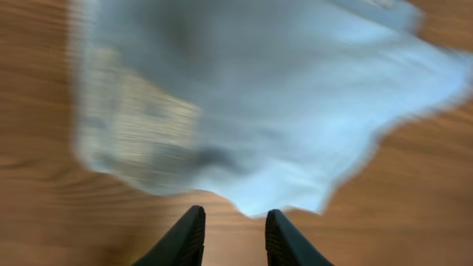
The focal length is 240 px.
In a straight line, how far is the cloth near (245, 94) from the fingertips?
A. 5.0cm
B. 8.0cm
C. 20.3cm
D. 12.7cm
D.
